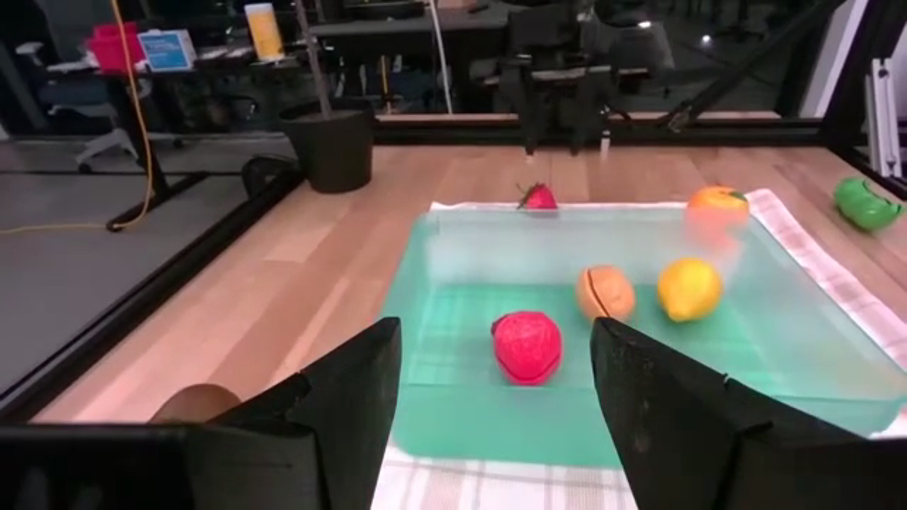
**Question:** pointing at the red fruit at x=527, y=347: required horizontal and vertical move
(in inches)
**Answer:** 1.2 right / 3.5 down

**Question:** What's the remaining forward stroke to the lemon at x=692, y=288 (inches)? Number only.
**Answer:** 7.8

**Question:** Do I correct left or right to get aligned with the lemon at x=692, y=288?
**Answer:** right

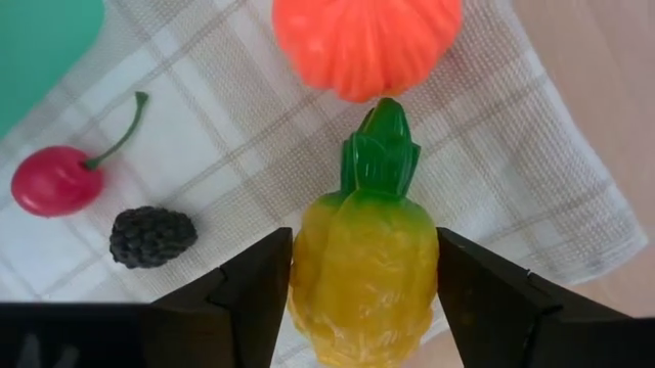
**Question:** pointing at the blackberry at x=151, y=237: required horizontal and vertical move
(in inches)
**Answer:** 2.8 left / 0.0 up

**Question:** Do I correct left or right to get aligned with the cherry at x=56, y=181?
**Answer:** left

